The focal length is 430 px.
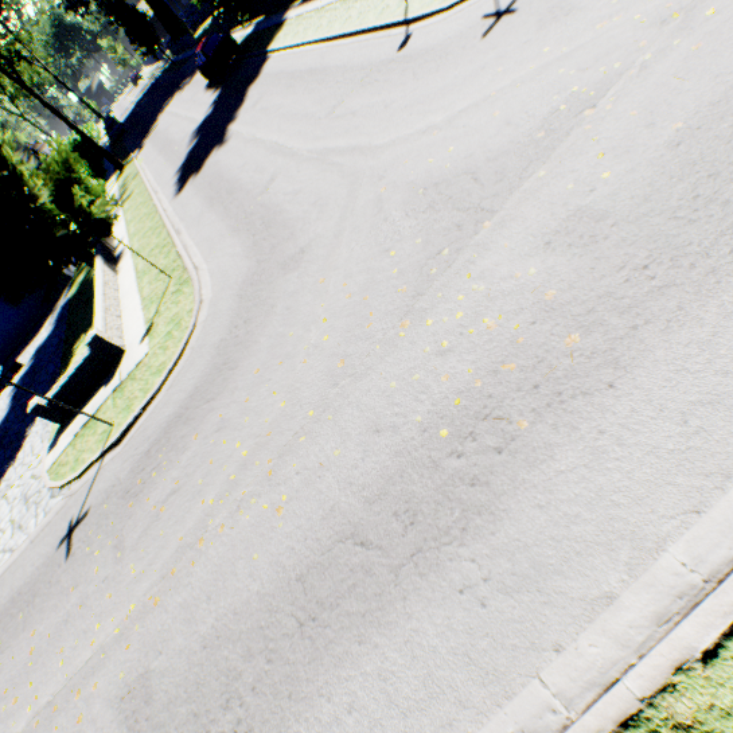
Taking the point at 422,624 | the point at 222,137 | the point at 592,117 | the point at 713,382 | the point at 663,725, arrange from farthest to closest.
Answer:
the point at 222,137 → the point at 592,117 → the point at 422,624 → the point at 713,382 → the point at 663,725

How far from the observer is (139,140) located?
3784 cm

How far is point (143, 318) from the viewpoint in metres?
12.8

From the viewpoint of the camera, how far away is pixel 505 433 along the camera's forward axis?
4.26 meters

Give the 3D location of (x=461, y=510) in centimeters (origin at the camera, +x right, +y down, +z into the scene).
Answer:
(94, 142, 412)

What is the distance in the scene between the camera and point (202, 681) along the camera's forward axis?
4.93 m

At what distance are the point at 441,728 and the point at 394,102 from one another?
10949 millimetres

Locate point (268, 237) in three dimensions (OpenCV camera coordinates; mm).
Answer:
(-2310, -3019, 10402)

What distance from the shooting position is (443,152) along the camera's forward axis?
7625 mm

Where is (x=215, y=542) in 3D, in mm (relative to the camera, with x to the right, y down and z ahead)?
(-2131, 2511, 6021)

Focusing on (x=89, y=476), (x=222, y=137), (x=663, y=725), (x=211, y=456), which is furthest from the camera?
(x=222, y=137)

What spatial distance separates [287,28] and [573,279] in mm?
23471

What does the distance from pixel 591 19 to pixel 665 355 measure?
6.29 metres

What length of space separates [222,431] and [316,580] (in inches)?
138

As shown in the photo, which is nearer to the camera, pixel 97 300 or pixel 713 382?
pixel 713 382

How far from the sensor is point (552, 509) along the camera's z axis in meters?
3.64

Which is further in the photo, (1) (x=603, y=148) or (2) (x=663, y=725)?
(1) (x=603, y=148)

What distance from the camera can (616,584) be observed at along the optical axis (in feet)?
10.2

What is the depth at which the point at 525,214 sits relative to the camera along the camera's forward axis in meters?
5.67

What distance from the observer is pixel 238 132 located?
57.5ft

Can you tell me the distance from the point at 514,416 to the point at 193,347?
7787mm

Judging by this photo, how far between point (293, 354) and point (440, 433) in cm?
337

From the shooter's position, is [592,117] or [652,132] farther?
[592,117]
